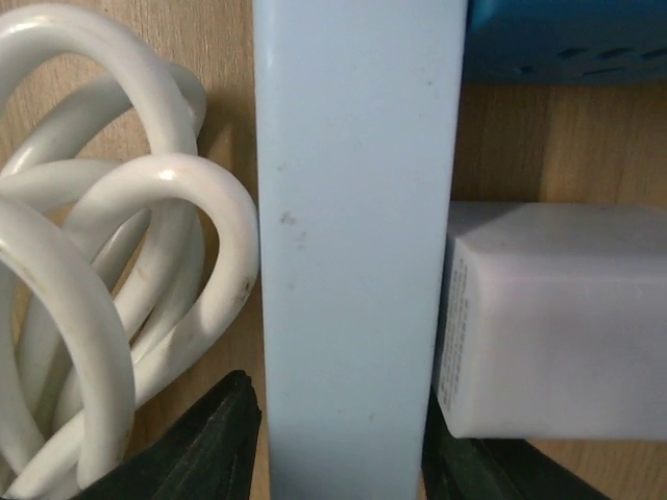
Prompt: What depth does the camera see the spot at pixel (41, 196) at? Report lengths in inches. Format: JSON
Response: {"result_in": 2.4}

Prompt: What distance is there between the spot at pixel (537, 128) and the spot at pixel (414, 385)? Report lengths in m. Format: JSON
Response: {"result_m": 0.071}

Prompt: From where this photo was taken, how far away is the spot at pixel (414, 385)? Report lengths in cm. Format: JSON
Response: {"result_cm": 6.4}

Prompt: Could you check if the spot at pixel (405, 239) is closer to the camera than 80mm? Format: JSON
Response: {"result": true}

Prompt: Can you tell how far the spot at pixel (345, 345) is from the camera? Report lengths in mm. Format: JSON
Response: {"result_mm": 63}

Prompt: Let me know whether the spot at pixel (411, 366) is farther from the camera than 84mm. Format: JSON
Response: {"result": false}

